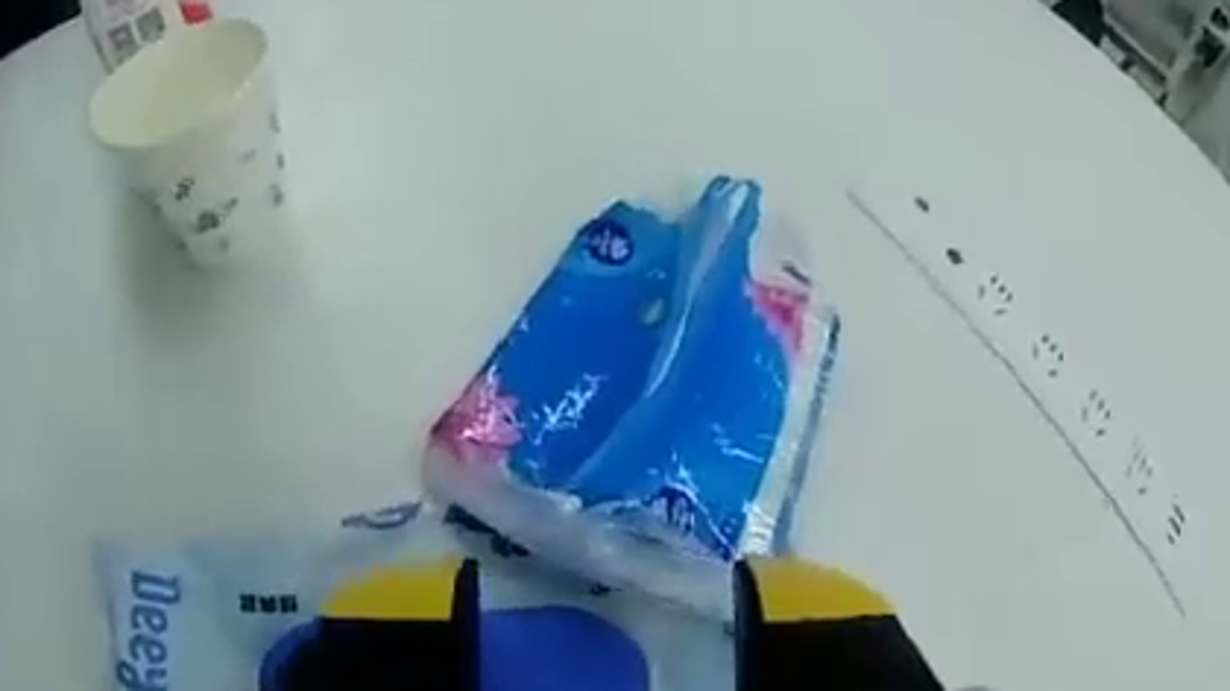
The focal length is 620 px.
Does the blue wipes pack at x=631, y=434 surpass 20 cm in width? Return a boolean.
=> false
How far from the blue wipes pack at x=631, y=434 is the cup at x=188, y=118?
=> about 16.9 cm
